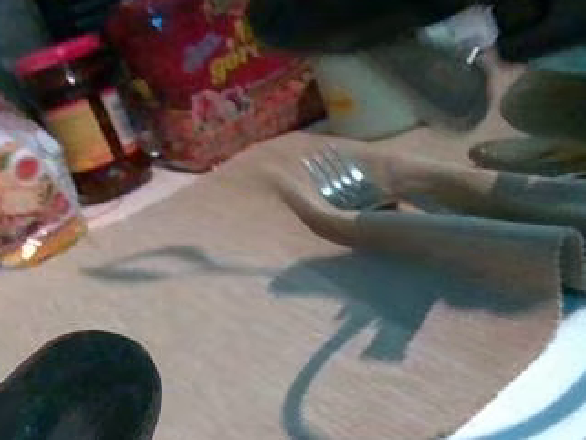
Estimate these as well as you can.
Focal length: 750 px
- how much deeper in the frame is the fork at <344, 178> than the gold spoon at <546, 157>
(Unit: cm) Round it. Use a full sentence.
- In this image, the fork at <344, 178> is behind the gold spoon at <546, 157> by roughly 6 centimetres.
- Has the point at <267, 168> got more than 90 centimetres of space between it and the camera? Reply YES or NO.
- NO
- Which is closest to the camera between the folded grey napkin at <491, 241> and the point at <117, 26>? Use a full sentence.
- From the camera's viewpoint, the closer of the folded grey napkin at <491, 241> and the point at <117, 26> is the folded grey napkin at <491, 241>.
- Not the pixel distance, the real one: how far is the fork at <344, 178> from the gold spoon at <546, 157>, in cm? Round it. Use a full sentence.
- The distance separating the fork at <344, 178> and the gold spoon at <546, 157> is roughly 11 centimetres.
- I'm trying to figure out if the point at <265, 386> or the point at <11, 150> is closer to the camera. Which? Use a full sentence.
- Between the point at <265, 386> and the point at <11, 150>, the lens is nearest to the point at <265, 386>.
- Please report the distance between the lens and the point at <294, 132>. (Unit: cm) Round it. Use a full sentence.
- The distance from the camera to the point at <294, 132> is 53 centimetres.
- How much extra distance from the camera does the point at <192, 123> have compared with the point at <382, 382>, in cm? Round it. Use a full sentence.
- The extra depth of the point at <192, 123> over the point at <382, 382> is 28 centimetres.
